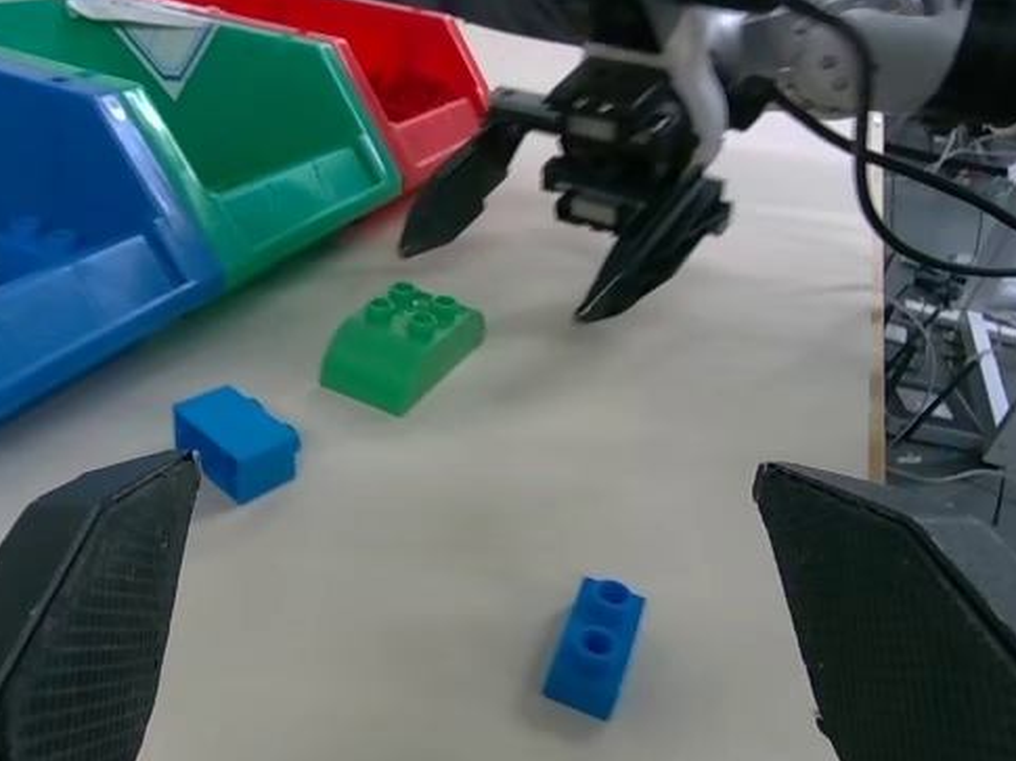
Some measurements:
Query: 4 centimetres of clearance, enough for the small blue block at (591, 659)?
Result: Yes.
